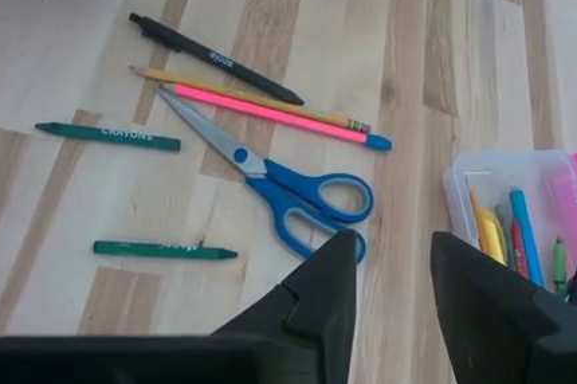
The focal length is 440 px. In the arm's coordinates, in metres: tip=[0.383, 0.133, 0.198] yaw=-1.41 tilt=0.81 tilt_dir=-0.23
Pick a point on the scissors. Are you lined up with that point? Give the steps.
Scissors: pixel (299, 189)
Where the gripper would land, going straight down: (251, 306)
Offset right in the picture ≈ 0.027 m
Offset up in the picture ≈ 0.084 m
Picture right, in the arm's axes = (cos(yaw), sin(yaw)) = (cos(-1.41), sin(-1.41)) = (0.160, -0.987)
Picture up, in the arm's axes = (-sin(yaw), cos(yaw)) = (0.987, 0.160)
Move = offset right · picture right + offset up · picture up = 0.027 · (0.160, -0.987) + 0.084 · (0.987, 0.160) = (0.087, -0.013) m
New position = tip + move = (0.383, 0.133) + (0.087, -0.013) = (0.470, 0.120) m
Length of the move = √(0.087² + (-0.013)²) = 0.088 m
Lined up (within 0.02 m)? 0.088 ≥ 0.02, so no
